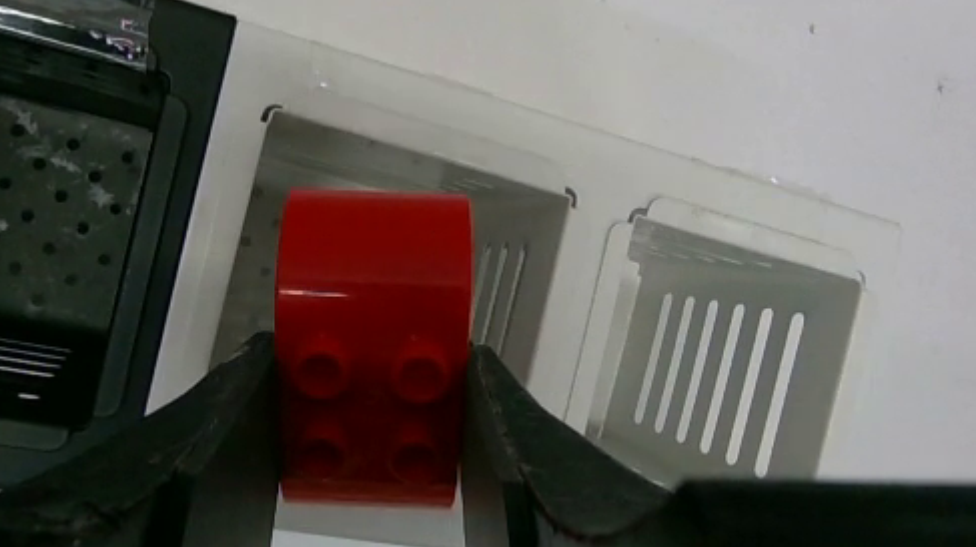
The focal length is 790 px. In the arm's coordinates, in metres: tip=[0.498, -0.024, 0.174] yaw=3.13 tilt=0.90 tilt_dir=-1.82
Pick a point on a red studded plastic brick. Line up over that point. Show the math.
Red studded plastic brick: pixel (373, 263)
Where the gripper would land: (370, 357)
Error right in the image: about -0.004 m
Error up in the image: about 0.018 m
Image right, in the arm's axes = (cos(yaw), sin(yaw)) = (cos(3.13), sin(3.13)) = (-1.000, 0.012)
Image up, in the arm's axes = (-sin(yaw), cos(yaw)) = (-0.012, -1.000)
Move = error right * image right + error up * image up = -0.004 * (-1.000, 0.012) + 0.018 * (-0.012, -1.000) = (0.004, -0.018) m
New position = tip + move = (0.498, -0.024) + (0.004, -0.018) = (0.502, -0.042) m
Distance to move = sqrt(0.004^2 + (-0.018)^2) = 0.018 m
Lined up before moving (within 0.02 m)? 0.018 < 0.02, so yes
